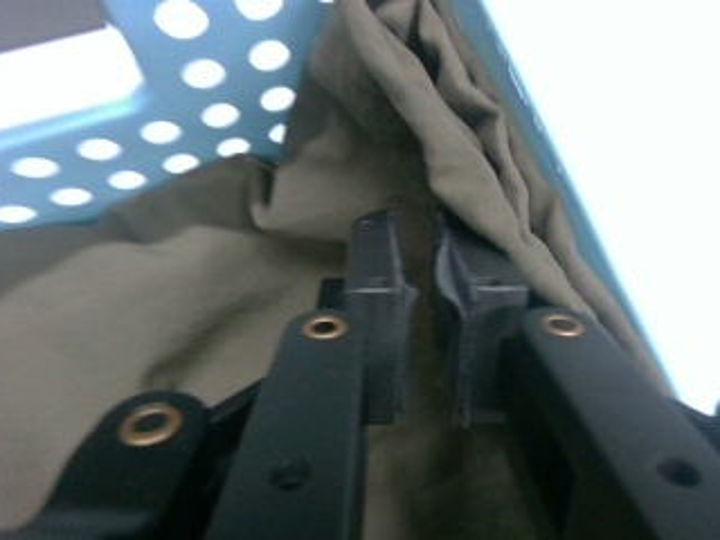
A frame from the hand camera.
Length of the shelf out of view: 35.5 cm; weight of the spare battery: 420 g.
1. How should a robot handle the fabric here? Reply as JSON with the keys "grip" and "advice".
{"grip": "pinch a raised fold", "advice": "Close the fingers on the fabric, then lift slowly so it doesn't snag on the container."}
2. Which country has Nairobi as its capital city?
Nairobi is the capital of Kenya.
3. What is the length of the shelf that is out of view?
The shelf is 35.5 cm long.
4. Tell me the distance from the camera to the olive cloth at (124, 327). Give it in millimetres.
~138mm
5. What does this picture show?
A black two-fingered gripper is reaching toward a crumpled olive-brown cloth inside a blue container with round holes in its side.
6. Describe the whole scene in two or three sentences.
The view looks past two dark gripper fingers with copper-coloured rings at their joints. Below and beyond them, a soft brownish-green cloth lies in loose folds against the walls of a blue container. Bright white areas show beyond the container and through the round holes in its side.
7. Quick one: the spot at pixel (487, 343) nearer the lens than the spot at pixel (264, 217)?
Yes
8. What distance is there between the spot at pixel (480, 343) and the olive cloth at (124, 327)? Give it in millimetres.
~103mm
